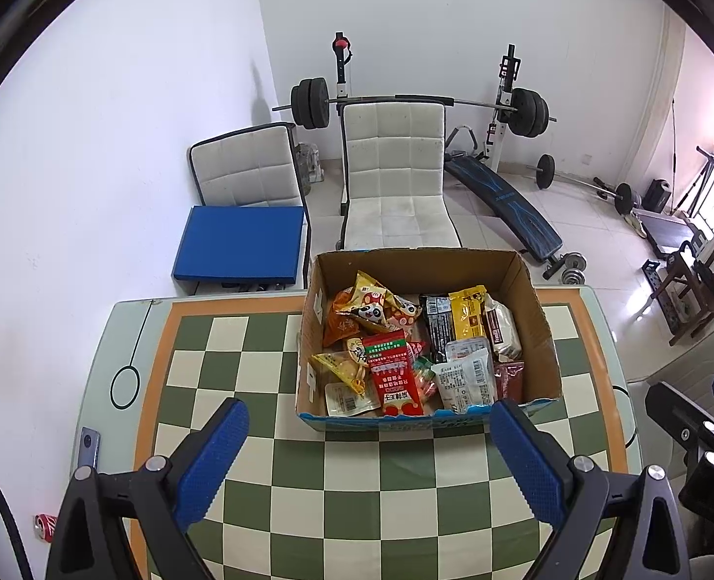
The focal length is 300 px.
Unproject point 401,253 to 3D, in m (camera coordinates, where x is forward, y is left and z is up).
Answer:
(0.440, -0.066, 0.055)

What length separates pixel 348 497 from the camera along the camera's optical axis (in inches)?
12.96

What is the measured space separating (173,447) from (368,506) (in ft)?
1.06

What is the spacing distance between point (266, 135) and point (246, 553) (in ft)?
3.48

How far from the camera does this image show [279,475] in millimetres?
351

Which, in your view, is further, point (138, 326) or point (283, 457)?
point (138, 326)

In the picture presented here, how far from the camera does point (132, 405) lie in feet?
1.38

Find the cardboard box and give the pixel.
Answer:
[429, 423]

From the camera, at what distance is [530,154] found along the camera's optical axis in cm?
188.5

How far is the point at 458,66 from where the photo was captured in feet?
4.62

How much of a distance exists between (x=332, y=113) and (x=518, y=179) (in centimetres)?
144.2

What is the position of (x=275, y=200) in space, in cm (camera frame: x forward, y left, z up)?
(102.5, 29.2, 32.5)

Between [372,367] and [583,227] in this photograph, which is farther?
[583,227]

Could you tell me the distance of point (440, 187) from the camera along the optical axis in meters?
1.12

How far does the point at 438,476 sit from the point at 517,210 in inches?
61.57

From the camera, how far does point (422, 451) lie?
361 mm

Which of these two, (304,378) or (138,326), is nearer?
(304,378)

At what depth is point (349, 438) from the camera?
1.253ft
